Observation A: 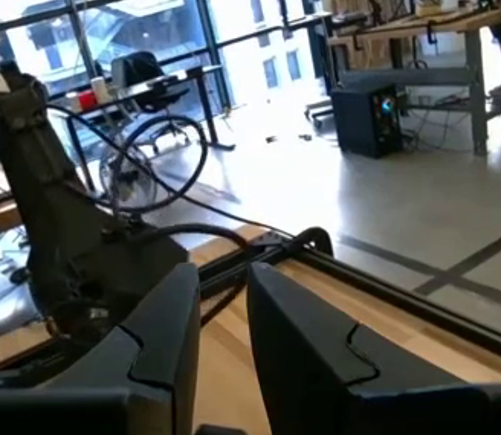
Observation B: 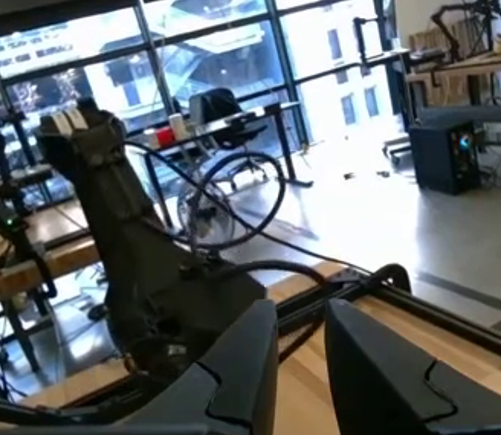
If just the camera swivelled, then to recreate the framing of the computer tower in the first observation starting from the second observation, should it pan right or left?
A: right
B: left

A: right

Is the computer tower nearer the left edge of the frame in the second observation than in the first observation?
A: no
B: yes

A: no

